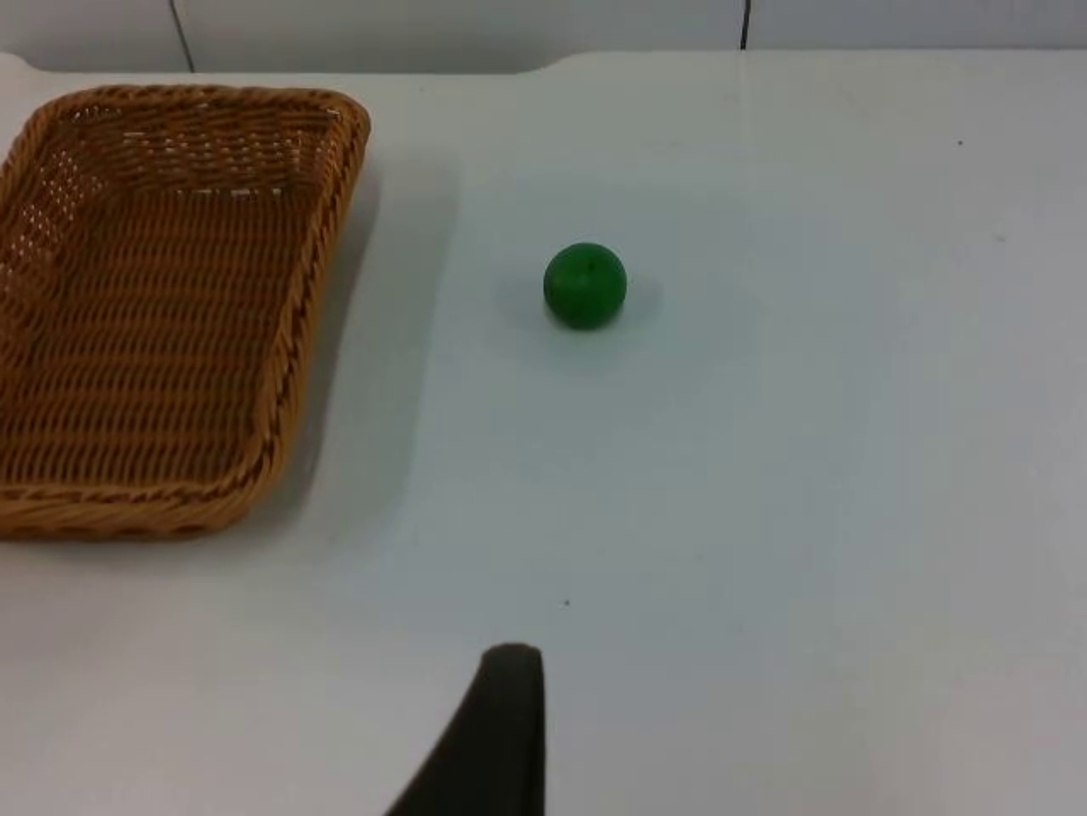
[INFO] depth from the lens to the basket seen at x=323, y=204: 53.0 cm
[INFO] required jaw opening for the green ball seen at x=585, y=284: 4.4 cm
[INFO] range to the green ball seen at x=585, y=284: 53.0 cm
